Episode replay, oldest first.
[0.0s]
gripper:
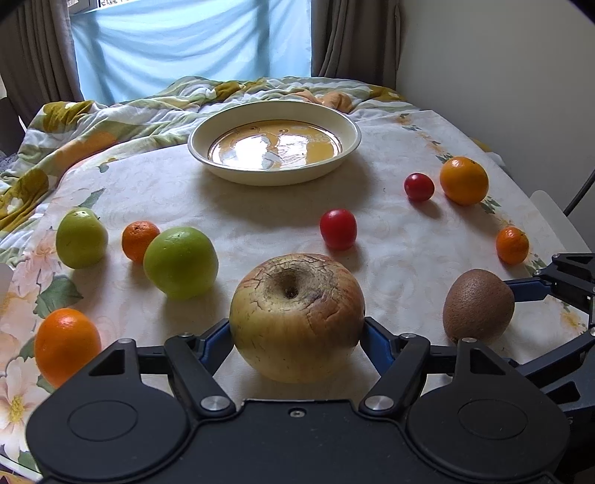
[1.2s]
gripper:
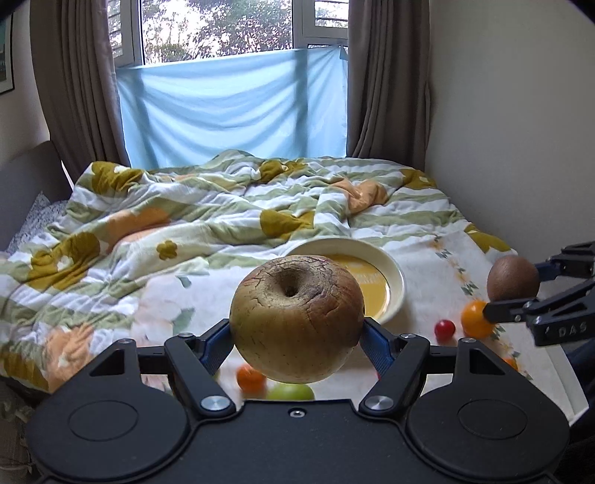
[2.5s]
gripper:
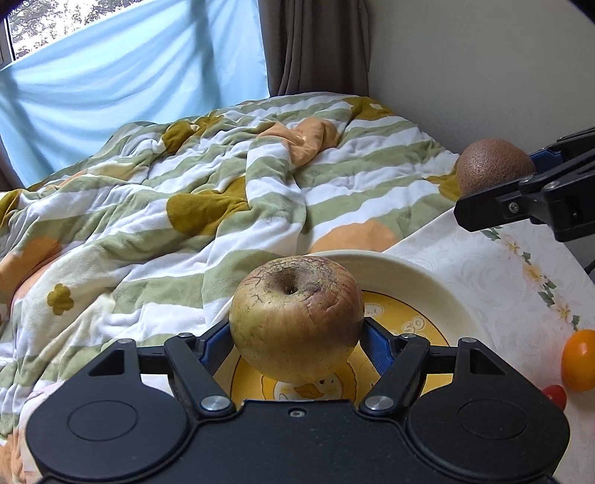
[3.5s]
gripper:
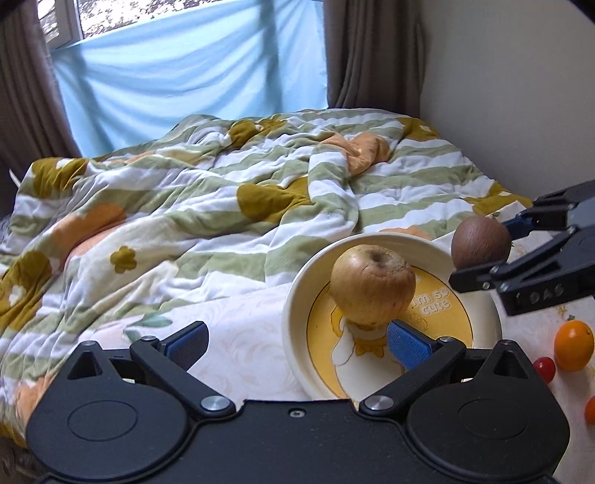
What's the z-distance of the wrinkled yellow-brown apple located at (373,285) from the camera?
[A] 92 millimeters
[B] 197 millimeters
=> B
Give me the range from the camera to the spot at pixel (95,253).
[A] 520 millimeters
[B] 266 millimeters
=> A
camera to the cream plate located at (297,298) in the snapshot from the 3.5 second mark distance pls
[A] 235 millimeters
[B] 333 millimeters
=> A
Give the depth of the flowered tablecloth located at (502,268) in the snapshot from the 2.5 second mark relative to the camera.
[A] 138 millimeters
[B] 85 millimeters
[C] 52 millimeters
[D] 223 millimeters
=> D
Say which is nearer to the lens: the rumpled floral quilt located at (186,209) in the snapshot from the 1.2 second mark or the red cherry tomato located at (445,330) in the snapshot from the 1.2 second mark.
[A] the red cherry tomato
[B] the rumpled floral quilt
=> A
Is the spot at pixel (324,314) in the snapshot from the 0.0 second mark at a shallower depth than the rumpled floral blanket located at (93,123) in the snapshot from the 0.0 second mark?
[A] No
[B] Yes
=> B
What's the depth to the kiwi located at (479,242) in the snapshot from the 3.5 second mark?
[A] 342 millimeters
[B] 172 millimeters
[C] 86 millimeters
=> B
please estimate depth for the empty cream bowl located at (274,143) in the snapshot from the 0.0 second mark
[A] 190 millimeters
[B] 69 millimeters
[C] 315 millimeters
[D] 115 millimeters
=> C
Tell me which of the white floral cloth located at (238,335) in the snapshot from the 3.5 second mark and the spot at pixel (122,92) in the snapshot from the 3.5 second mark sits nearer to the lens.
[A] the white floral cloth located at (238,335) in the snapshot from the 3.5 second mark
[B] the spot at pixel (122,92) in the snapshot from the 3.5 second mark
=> A
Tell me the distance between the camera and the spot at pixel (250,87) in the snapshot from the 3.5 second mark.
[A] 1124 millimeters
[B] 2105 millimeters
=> A
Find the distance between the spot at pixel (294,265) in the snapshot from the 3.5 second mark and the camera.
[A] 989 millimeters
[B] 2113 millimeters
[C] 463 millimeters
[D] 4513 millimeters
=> C
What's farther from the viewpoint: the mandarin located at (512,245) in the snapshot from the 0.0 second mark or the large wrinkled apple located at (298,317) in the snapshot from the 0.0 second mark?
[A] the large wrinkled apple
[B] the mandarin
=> B
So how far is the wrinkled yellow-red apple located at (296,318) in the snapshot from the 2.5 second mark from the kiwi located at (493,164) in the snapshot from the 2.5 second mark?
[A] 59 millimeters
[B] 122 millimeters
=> B
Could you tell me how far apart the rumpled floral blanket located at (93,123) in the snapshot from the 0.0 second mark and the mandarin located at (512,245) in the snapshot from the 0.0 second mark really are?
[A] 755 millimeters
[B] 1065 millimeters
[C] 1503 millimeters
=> B
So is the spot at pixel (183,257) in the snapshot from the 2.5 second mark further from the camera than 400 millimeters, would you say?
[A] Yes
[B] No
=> A
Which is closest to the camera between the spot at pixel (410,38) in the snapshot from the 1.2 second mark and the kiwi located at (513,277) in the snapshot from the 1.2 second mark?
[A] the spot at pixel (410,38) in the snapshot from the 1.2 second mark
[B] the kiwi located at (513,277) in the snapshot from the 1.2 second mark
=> B
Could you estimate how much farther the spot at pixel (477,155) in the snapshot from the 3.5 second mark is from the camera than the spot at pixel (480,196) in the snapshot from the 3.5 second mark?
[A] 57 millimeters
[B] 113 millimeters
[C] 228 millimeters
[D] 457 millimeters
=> C
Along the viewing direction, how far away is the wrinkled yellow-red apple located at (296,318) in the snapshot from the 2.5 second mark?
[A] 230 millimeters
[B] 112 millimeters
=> B
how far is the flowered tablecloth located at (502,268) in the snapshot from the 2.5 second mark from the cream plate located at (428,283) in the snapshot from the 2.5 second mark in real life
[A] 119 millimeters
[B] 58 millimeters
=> A
